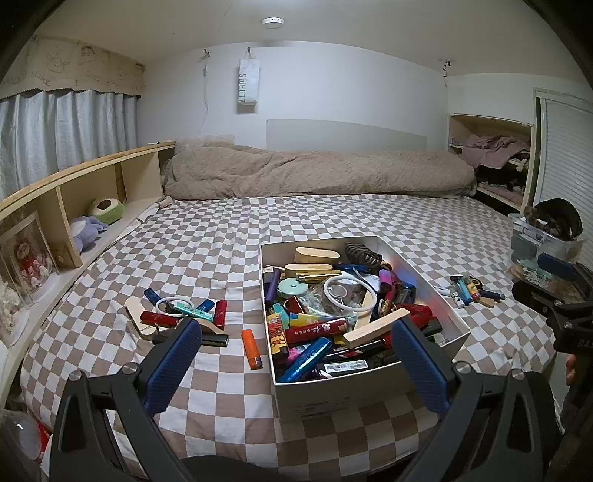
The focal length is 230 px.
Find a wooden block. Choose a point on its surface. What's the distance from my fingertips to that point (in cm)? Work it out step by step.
Where the fingertips would meet: at (293, 314), depth ≈ 13.1 cm
Wooden block: at (305, 255), depth ≈ 43.2 cm
Ahead = object depth - fingertip depth = 43.2 - 13.1 = 30.1 cm
Right of the fingertips ≈ 2.3 cm
Down from the fingertips ≈ -3.4 cm
Straight-line distance = sqrt(ahead^2 + right^2 + down^2) = sqrt(30.1^2 + 2.3^2 + (-3.4)^2) = 30.4 cm
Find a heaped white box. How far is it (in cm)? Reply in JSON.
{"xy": [315, 397], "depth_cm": 21.0}
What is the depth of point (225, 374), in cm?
30.0
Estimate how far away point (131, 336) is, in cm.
32.1
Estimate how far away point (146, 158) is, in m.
0.917
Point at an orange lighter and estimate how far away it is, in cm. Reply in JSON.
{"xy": [252, 352], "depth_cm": 33.8}
